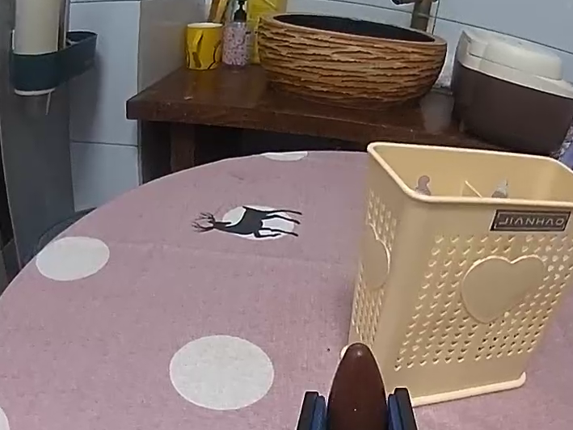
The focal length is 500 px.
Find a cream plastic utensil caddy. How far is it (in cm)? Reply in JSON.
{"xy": [474, 245], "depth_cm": 25.1}
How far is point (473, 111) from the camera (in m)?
0.827
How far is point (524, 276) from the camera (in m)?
0.277
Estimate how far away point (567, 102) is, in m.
0.780
